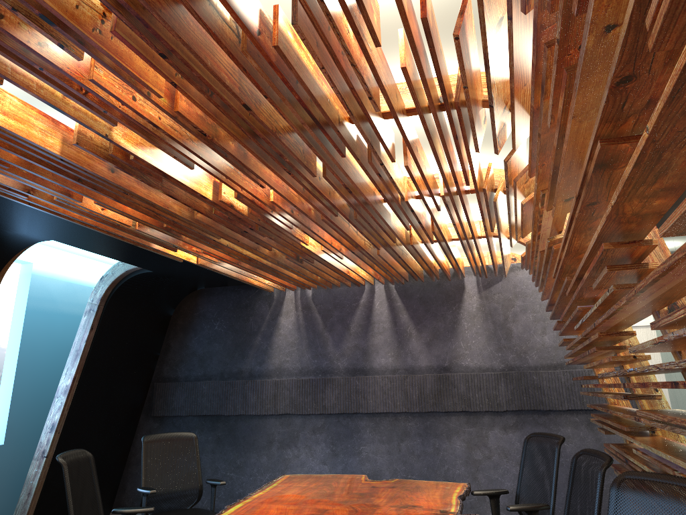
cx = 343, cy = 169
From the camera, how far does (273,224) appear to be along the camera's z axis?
5.12m

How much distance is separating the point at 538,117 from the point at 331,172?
4.93ft

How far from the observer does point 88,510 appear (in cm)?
394

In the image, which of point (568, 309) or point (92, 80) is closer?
point (92, 80)

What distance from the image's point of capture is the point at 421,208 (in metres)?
5.23

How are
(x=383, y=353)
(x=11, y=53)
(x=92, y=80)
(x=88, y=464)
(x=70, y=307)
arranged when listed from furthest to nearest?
(x=70, y=307)
(x=383, y=353)
(x=88, y=464)
(x=92, y=80)
(x=11, y=53)

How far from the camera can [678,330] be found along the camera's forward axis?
1884 mm

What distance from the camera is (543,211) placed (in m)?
3.87

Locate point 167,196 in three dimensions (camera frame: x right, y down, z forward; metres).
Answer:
(-1.36, 0.21, 4.57)

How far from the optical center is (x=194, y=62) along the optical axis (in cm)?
261

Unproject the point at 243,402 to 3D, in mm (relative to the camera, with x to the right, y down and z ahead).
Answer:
(-1371, 3203, 8094)

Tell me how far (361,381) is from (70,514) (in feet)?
15.0

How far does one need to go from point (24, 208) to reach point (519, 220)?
4077 mm

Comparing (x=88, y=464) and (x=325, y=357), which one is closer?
(x=88, y=464)

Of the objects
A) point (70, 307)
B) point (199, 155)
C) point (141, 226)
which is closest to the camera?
point (199, 155)

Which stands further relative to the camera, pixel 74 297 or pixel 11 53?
pixel 74 297

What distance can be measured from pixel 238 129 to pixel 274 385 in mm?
5726

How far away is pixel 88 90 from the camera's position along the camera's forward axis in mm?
2761

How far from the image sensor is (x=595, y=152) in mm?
2048

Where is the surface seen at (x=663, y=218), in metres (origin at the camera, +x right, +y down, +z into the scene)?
(3.18, 0.49, 5.83)

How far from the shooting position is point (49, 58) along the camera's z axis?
99.0 inches

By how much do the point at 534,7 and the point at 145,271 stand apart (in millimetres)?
6585

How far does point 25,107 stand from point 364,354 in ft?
19.0
